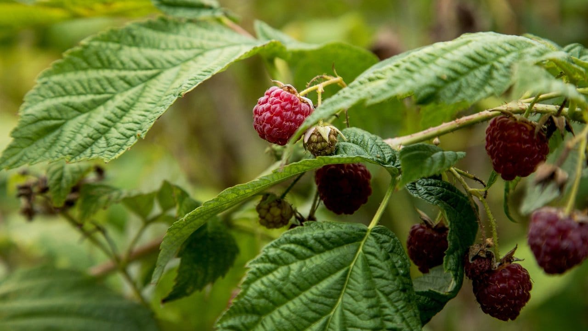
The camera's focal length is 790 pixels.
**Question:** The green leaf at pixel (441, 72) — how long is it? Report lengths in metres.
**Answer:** about 0.070 meters

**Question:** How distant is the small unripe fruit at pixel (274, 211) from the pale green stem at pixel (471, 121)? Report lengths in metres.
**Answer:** about 0.064 meters

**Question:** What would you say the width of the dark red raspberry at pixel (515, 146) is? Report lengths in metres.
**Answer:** about 0.017 meters

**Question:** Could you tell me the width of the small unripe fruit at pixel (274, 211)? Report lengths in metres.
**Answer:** about 0.010 meters

